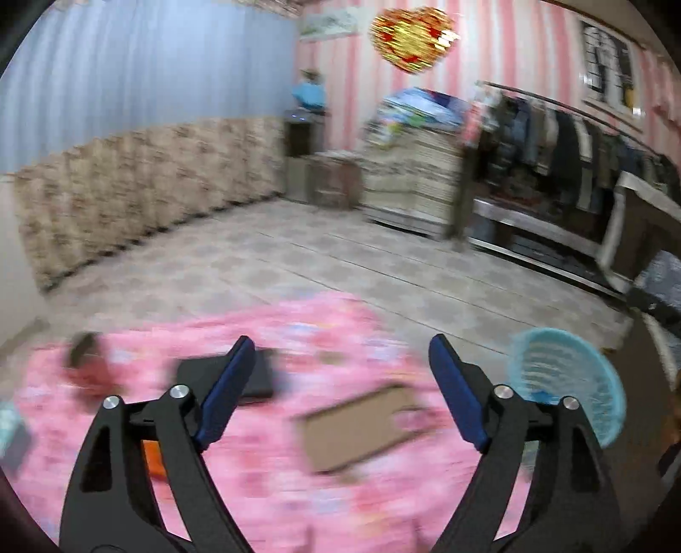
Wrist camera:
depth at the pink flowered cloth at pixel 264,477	0.186m
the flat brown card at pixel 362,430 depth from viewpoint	0.241m
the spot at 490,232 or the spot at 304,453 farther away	The spot at 490,232
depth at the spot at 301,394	0.281m
